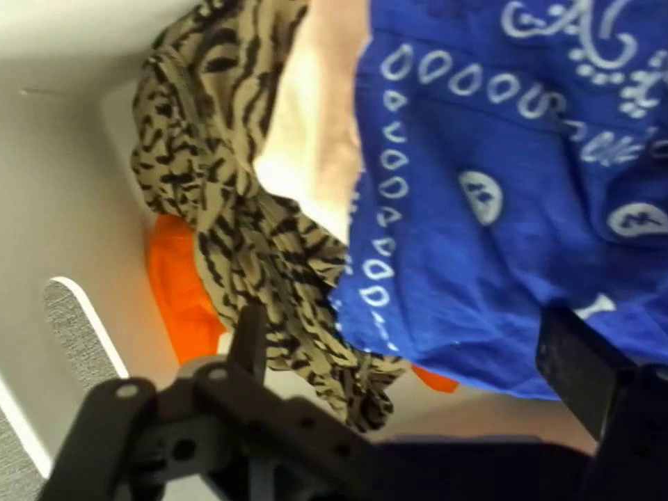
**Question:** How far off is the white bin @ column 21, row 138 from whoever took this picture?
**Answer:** Approx. 8.5 in.

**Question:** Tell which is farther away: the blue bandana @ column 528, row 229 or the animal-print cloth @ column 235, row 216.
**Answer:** The animal-print cloth.

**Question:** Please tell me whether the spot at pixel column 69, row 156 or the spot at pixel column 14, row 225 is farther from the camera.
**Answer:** The spot at pixel column 69, row 156.

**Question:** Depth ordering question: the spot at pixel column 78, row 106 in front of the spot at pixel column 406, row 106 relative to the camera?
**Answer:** No.

